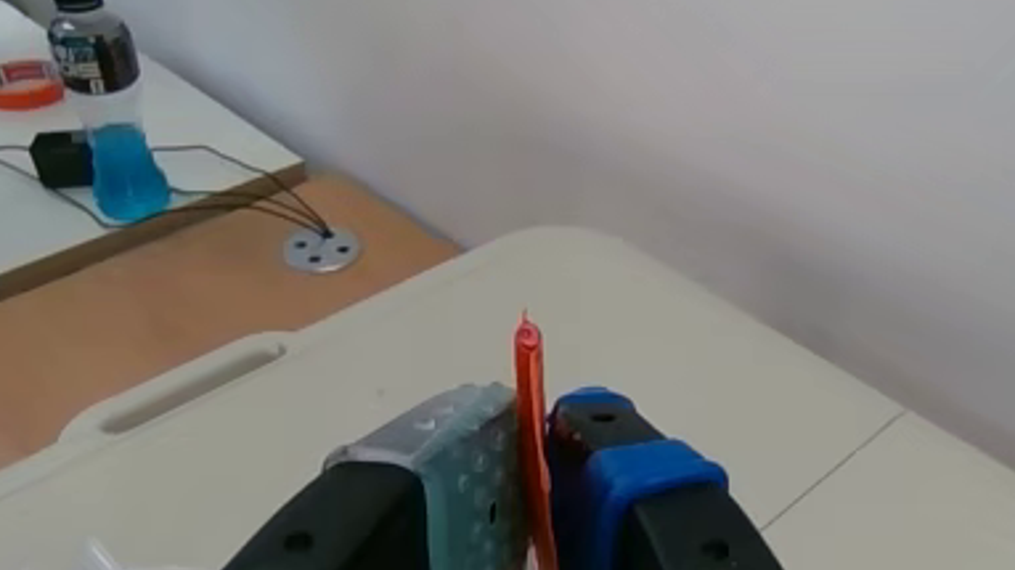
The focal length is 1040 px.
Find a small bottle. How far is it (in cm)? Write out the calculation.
Position in the image: (96, 57)
Edge pixels: (74, 107), (135, 89)
Apparent span = √((135 − 74)² + (107 − 89)²) = 64 px
Physical span ≈ 5.8 cm
Distance from the camera = focal length × physical span / apparent span = 1040 × 5.8 / 64 = 94.2 cm
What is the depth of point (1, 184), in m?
1.047
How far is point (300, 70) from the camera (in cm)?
108.5
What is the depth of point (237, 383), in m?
0.544
